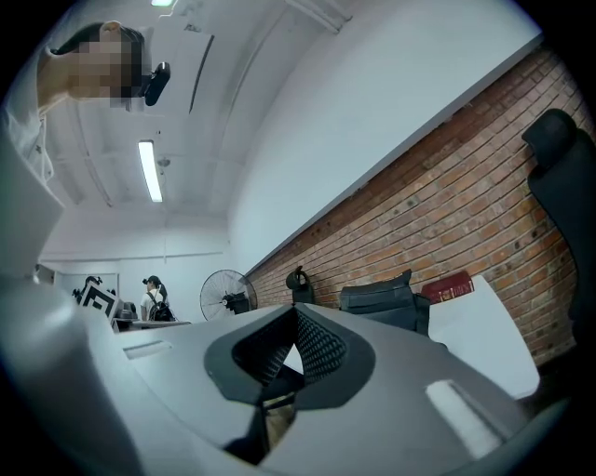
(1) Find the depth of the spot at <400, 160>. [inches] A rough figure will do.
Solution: Somewhere near 24 in.
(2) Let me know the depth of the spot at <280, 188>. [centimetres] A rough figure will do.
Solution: Estimated at 123 cm.
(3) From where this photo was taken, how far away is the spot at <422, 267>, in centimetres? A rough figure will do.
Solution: Depth: 56 cm.
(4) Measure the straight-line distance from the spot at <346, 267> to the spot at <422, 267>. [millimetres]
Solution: I get 462 mm.
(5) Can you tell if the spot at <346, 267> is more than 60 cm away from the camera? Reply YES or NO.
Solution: YES
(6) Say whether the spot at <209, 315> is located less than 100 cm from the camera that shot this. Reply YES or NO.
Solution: NO
